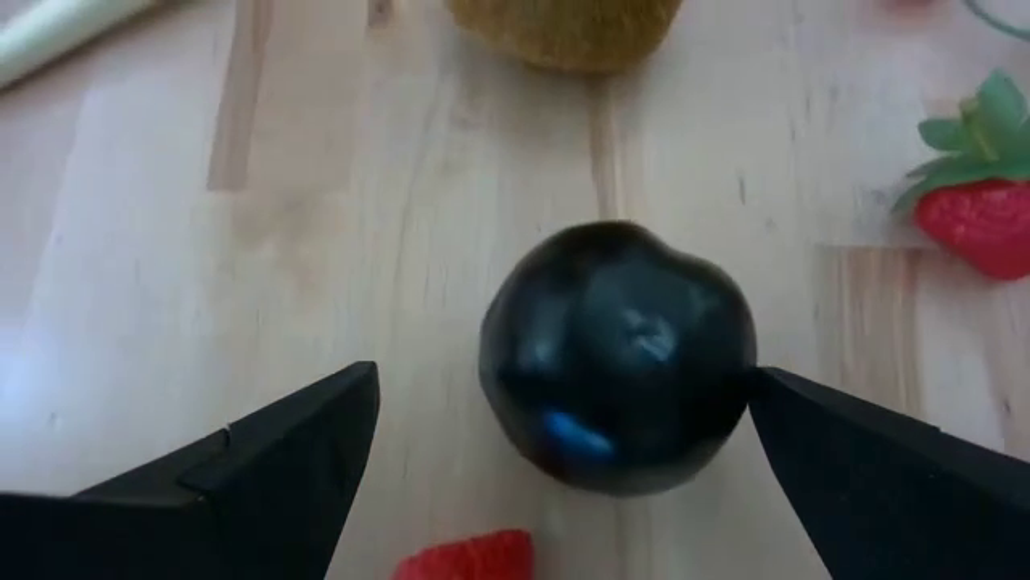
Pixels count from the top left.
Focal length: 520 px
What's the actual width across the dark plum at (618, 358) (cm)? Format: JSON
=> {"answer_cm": 5.2}
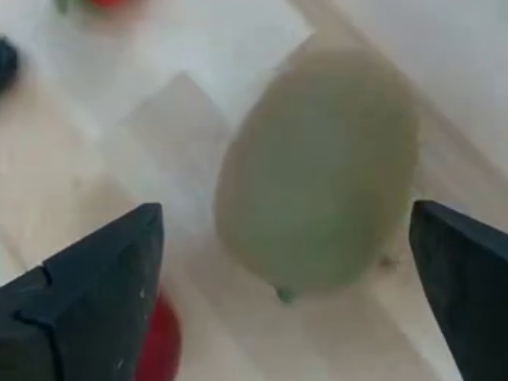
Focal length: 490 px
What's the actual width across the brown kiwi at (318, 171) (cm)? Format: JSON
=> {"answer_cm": 6.3}
